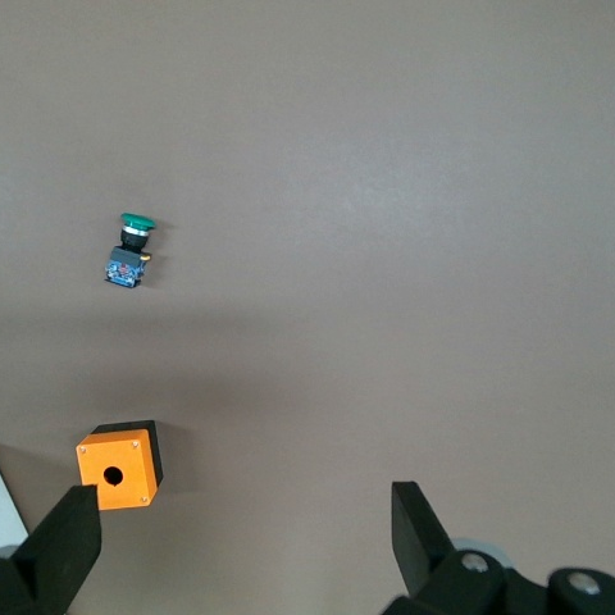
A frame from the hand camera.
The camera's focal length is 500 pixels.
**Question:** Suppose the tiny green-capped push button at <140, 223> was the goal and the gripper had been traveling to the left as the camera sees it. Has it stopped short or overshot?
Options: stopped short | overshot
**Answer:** stopped short

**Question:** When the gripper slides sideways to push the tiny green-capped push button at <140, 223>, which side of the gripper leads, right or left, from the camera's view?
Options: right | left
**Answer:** left

